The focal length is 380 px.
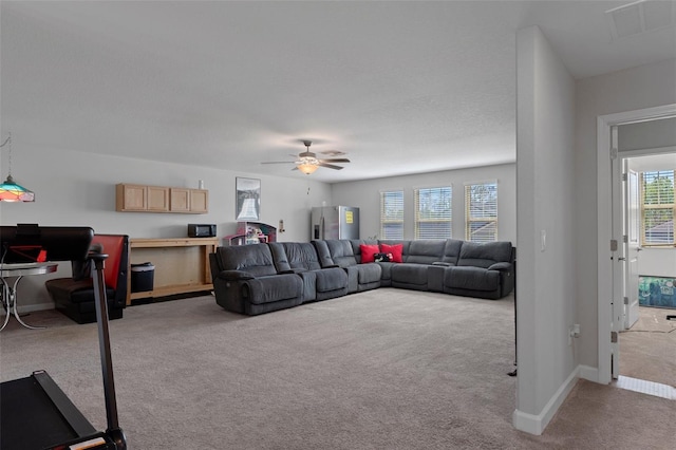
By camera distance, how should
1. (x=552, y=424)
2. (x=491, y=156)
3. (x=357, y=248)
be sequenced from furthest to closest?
1. (x=357, y=248)
2. (x=491, y=156)
3. (x=552, y=424)

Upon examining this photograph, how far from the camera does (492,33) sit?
243 centimetres

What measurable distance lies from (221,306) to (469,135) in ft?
14.0

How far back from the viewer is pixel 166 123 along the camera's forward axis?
449 cm

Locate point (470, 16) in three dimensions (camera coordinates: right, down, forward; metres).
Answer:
(0.78, -1.23, 2.23)

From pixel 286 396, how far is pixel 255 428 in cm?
43

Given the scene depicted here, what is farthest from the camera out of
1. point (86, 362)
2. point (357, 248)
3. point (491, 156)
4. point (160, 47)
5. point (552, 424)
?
point (357, 248)

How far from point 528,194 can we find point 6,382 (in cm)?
308

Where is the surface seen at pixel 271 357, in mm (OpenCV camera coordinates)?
(-590, 1184, 3393)

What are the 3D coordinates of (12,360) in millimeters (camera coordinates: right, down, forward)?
(-2888, 1203, 3367)

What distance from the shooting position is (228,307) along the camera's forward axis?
5.29 metres

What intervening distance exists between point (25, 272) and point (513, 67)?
16.3ft

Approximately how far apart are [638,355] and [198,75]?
4577 millimetres

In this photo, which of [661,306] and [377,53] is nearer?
[377,53]

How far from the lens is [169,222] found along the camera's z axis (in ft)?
23.1

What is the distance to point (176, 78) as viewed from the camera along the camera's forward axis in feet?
10.5

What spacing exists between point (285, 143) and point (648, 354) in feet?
15.6

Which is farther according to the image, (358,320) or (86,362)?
(358,320)

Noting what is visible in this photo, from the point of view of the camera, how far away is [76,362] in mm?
3309

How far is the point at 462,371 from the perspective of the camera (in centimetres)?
305

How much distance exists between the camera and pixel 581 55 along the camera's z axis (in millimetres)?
2621

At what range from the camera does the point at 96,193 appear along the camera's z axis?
6.17 metres
